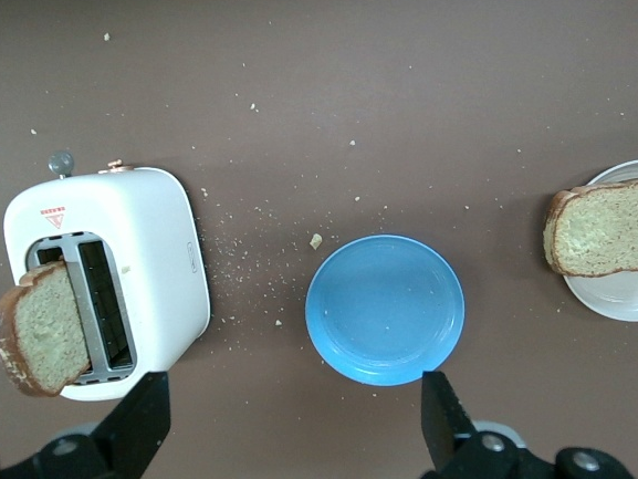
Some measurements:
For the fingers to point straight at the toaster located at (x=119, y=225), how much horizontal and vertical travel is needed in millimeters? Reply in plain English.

Needs 179 mm left and 36 mm up to point at the toaster located at (x=119, y=225).

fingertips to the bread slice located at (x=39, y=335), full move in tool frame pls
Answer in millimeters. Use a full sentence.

The gripper should go 233 mm left, 55 mm down and 192 mm forward.

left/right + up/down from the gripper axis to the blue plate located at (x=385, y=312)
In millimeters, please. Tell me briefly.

Move 88 mm right and 93 mm down.

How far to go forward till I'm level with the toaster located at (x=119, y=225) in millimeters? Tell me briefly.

Still 234 mm.

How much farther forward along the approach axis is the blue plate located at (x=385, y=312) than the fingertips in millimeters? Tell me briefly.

Roughly 382 mm.

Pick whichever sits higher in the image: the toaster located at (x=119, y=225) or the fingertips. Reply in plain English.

The toaster located at (x=119, y=225) is higher in the image.

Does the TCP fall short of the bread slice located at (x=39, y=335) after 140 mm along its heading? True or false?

True

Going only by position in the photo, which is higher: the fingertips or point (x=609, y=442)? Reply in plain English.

In the photo, the fingertips appear higher than point (x=609, y=442).

